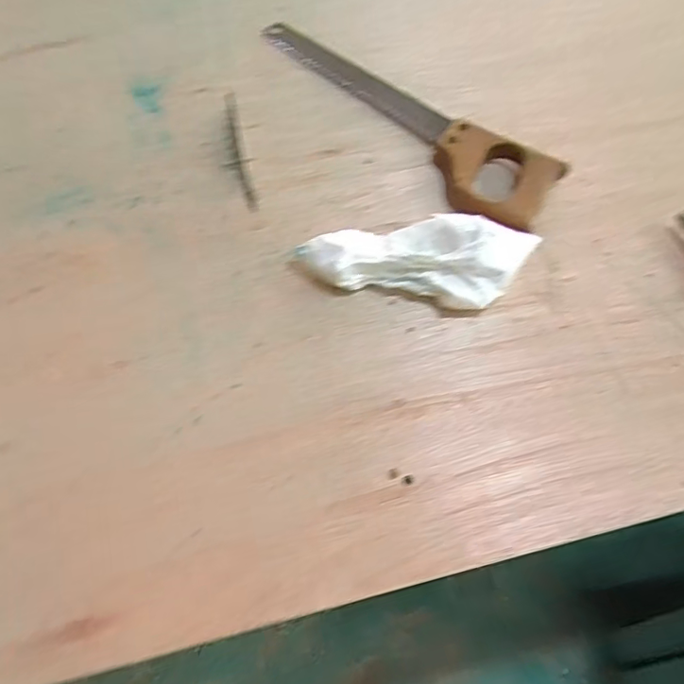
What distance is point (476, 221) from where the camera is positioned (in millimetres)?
452

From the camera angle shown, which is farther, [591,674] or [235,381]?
[591,674]

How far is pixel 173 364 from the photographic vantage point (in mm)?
440

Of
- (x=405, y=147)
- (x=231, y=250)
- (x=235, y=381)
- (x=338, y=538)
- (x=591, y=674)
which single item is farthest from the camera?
(x=591, y=674)

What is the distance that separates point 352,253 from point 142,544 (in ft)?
0.878

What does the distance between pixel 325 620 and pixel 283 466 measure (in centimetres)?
80.8

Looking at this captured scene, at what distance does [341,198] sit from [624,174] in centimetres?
27.3

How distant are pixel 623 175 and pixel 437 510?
14.59 inches

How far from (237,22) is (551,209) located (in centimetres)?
41.6

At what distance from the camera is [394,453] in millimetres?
404

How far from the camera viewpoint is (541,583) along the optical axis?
1031 millimetres

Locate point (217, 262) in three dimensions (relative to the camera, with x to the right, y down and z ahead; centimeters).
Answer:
(-10.9, -7.0, 47.9)

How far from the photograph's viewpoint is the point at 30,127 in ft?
1.815

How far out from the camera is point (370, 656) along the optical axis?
105.0 cm

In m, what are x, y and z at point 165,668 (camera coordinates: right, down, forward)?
(-0.336, 0.623, 1.038)

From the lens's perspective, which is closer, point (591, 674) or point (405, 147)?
point (405, 147)

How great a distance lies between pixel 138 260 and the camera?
48.3 cm

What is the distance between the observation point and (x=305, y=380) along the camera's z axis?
0.429 meters

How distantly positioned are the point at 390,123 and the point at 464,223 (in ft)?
0.536

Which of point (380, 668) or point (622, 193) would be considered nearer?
point (622, 193)

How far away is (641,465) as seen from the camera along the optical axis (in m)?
0.396

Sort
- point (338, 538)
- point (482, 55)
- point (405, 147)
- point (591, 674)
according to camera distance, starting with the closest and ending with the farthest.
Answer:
point (338, 538) < point (405, 147) < point (482, 55) < point (591, 674)

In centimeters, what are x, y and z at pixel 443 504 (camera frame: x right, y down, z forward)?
(7.2, 11.6, 38.6)
